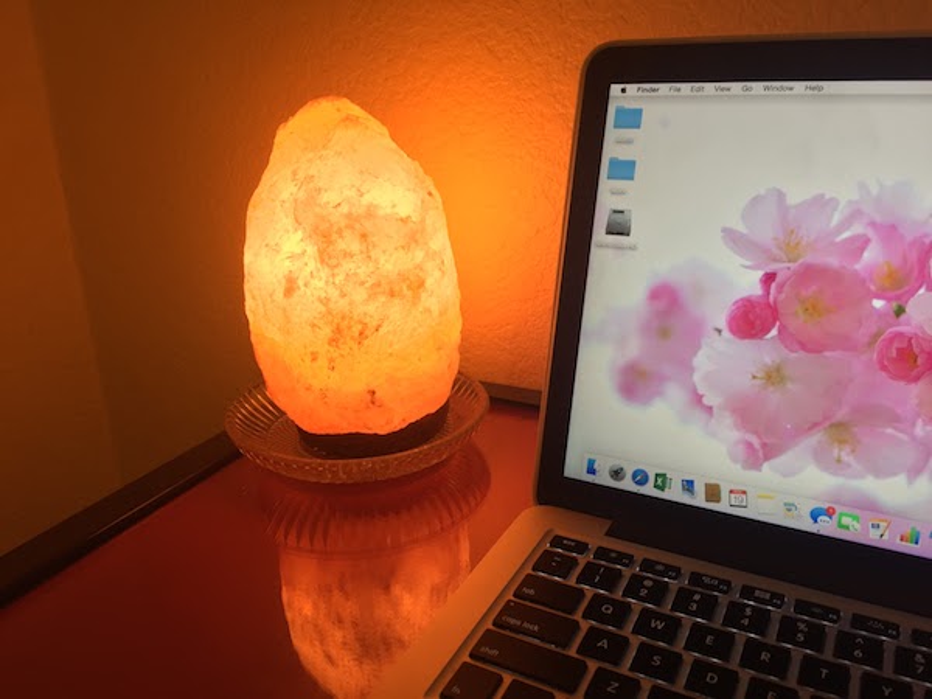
> Say the depth of the spot at pixel (914, 491). Answer in mm. Return JSON.
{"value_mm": 508}
> Who's farther from the camera here, the keyboard key at pixel (530, 660) or the salt lamp base at pixel (342, 465)? Return JSON.
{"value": "salt lamp base"}
> Can you measure the keyboard key at pixel (530, 660) to the salt lamp base at pixel (342, 465)? Answer in mm. Return JSON.
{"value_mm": 152}
> What's the distance to the spot at pixel (678, 249) from the camera position? Answer in mm. Return JSON.
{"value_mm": 540}
> The spot at pixel (914, 491) to the spot at pixel (678, 249), how far? Answer in mm. Return JSON.
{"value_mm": 139}
